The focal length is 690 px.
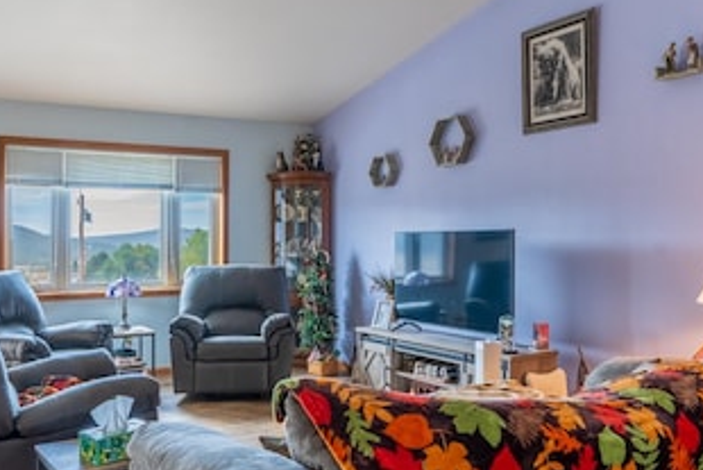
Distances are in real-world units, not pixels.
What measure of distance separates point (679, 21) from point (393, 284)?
8.24 ft

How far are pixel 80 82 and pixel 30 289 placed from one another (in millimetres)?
1631

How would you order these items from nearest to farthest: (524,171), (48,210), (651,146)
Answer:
(651,146) → (524,171) → (48,210)

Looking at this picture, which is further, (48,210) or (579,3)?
(48,210)

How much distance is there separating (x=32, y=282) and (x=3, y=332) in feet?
3.61

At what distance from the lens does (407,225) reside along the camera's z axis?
5.66 m

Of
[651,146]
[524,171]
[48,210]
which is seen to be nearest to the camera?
[651,146]

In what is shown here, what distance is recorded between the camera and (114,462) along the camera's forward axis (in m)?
2.19

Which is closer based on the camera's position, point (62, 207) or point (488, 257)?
point (488, 257)

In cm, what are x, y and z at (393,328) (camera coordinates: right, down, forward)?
(29, 69, 522)

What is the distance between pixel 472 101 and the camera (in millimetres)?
5082

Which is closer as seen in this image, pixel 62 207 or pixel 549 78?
pixel 549 78

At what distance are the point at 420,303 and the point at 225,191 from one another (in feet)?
7.46

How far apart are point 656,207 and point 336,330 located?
9.92 ft

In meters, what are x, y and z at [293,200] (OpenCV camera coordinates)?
(-0.57, -0.32, 6.51)

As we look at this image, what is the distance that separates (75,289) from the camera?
18.5ft

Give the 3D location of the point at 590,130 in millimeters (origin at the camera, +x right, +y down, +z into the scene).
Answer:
(1399, -620, 4309)

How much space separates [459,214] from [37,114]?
345 cm

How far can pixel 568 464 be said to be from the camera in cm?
149

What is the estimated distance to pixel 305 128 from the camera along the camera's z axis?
268 inches

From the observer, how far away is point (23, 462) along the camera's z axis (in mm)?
2561

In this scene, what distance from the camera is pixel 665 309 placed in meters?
3.91

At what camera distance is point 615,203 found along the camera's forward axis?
4171 millimetres
